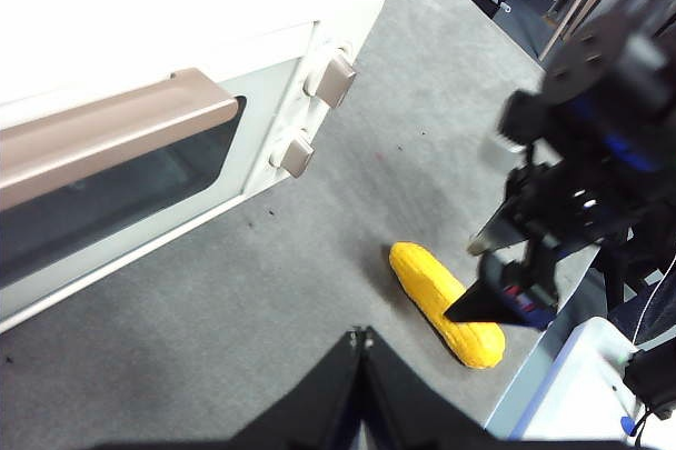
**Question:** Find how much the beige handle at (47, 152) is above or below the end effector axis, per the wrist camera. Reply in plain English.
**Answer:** In the end effector frame, the vertical misalignment between the approach axis and the beige handle is 3.9 cm up.

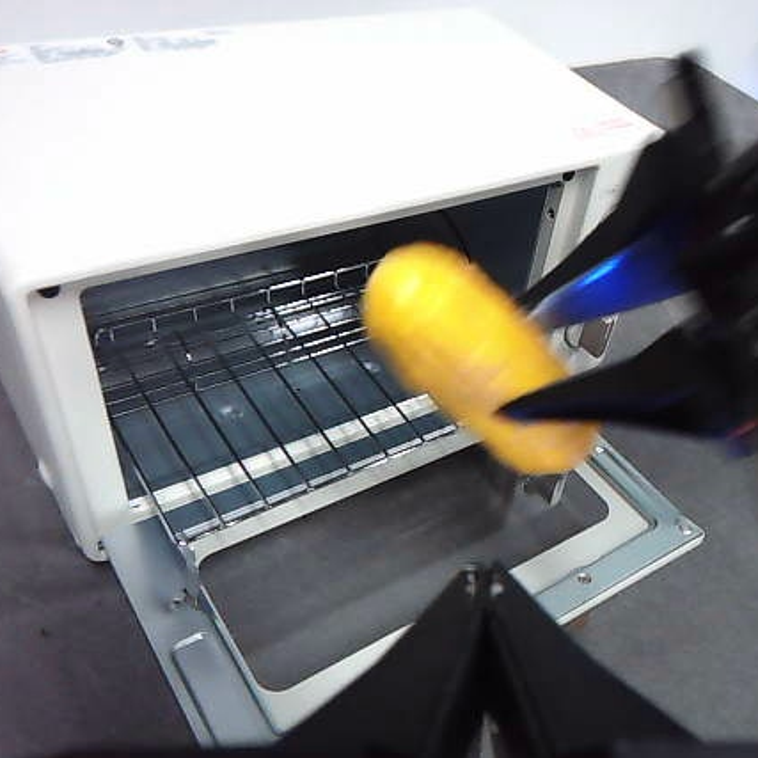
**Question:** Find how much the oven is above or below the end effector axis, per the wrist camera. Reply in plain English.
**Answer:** In the end effector frame, the vertical misalignment between the approach axis and the oven is 3.8 cm up.

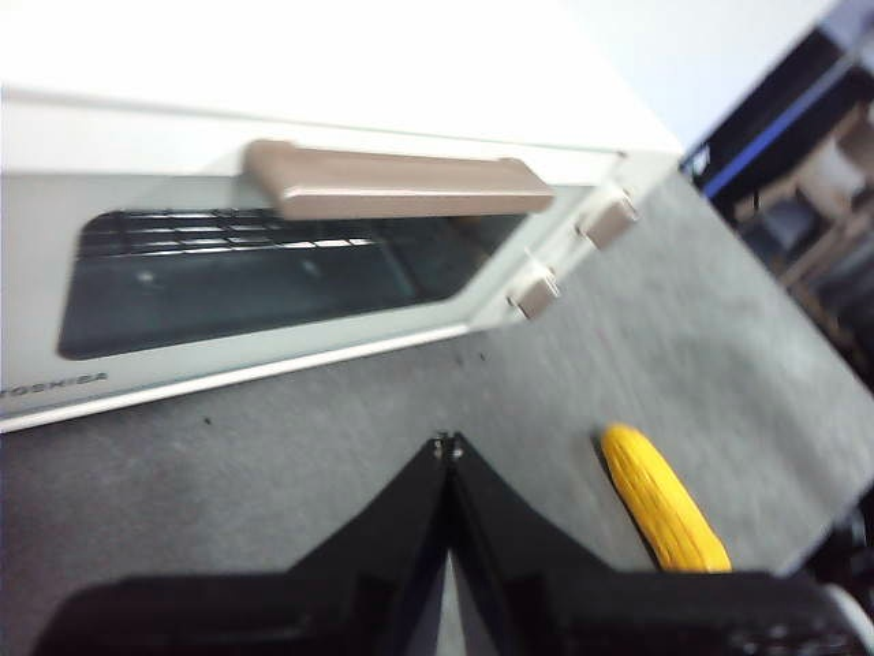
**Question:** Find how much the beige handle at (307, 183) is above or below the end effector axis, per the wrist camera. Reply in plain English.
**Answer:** In the end effector frame, the vertical misalignment between the approach axis and the beige handle is 4.6 cm up.

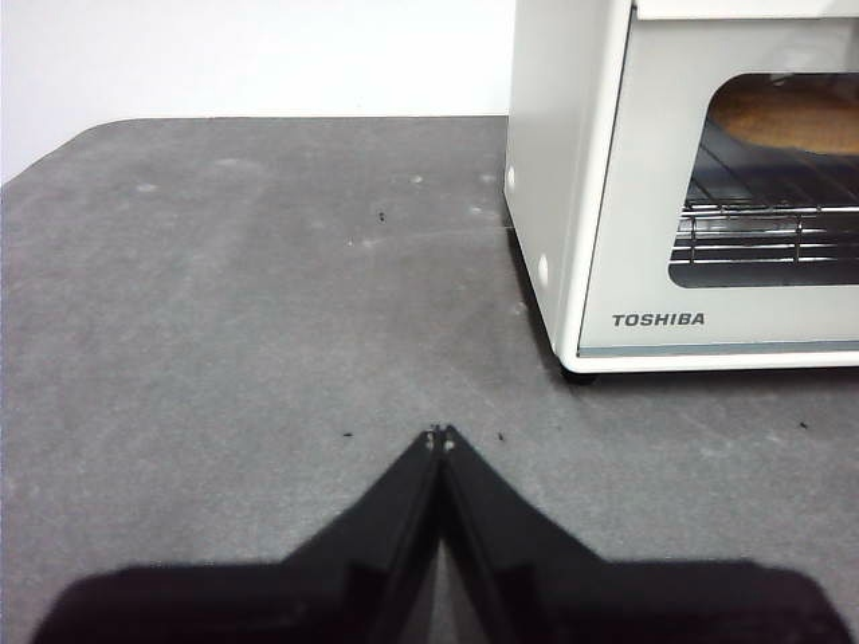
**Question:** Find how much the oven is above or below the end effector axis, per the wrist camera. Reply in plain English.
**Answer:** In the end effector frame, the vertical misalignment between the approach axis and the oven is 3.8 cm up.

